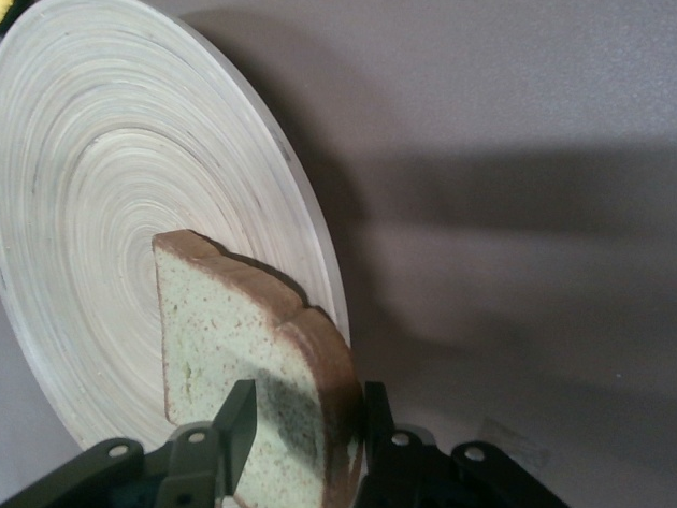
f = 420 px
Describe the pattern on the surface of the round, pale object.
It has a pattern of fine concentric rings.

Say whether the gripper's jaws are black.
Yes, the gripper's jaws are black.

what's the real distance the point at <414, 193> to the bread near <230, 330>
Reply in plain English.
Straight-line distance, the point at <414, 193> to the bread near <230, 330>: 0.094 metres.

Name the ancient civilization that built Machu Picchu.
Machu Picchu was built by the Inca civilization.

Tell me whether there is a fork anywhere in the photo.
No, there is no fork in the photo.

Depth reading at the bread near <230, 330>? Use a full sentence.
Seen from the camera, the bread near <230, 330> lies at a depth of 0.169 metres.

